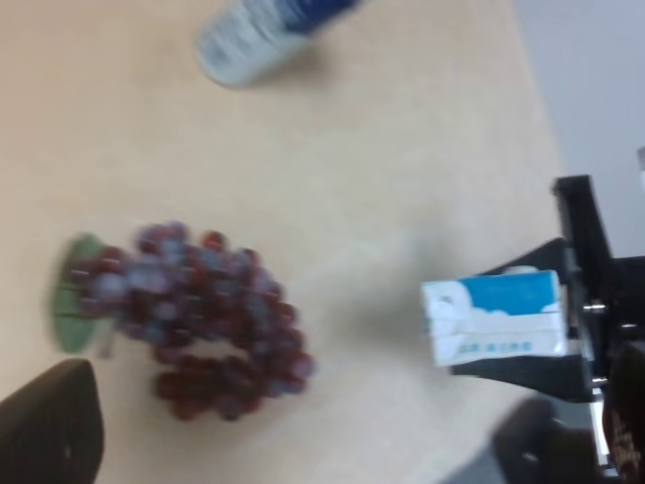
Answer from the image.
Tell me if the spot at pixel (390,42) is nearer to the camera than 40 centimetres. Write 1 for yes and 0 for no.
0
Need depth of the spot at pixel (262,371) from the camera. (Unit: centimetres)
~43.2 centimetres
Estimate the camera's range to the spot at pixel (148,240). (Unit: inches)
~15.5 inches
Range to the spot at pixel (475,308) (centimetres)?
~30.0 centimetres
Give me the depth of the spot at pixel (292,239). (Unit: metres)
~0.512 metres
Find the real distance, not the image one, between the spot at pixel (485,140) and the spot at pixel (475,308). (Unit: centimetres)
~46.5 centimetres
